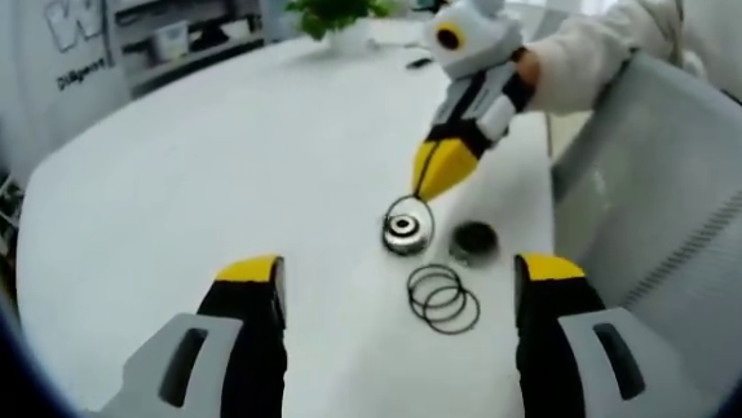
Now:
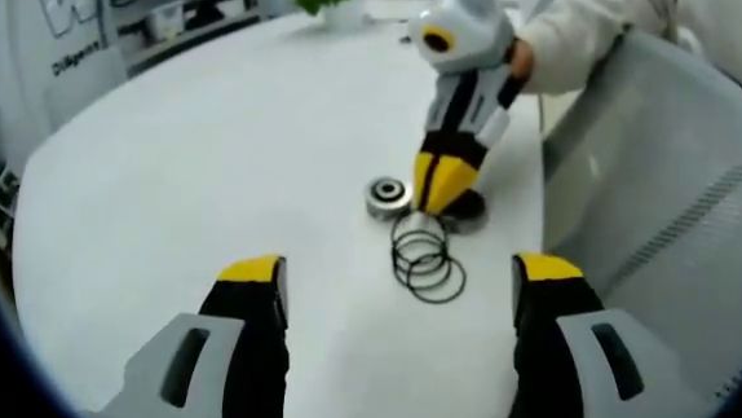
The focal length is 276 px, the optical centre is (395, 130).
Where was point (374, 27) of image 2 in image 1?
[379, 52]
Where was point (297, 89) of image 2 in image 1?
[305, 118]
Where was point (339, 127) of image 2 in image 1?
[348, 158]
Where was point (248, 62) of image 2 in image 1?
[254, 88]
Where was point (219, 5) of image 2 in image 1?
[223, 27]
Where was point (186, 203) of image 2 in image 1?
[196, 234]
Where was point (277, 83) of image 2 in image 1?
[284, 111]
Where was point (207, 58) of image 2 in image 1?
[213, 82]
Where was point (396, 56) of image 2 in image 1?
[401, 82]
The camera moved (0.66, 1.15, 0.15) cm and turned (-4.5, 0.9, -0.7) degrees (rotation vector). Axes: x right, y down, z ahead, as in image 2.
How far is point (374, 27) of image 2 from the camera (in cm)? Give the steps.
Match in image 1: (379, 52)
Lens distortion: small
With the camera's turn undone = (379, 52) rotated by (4.5, -0.9, 0.7) degrees = (375, 28)
Disparity in x = 375 - 374 = 1 px, too small to triangulate
Depth by eye ≈ 90.4 cm
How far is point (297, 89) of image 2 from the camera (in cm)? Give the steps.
Match in image 1: (305, 118)
Lens distortion: small
With the camera's turn undone = (305, 118) rotated by (4.5, -0.9, 0.7) degrees = (300, 95)
Disparity in y = 95 - 89 = 6 px, too small to triangulate
Depth by eye ≈ 46.2 cm
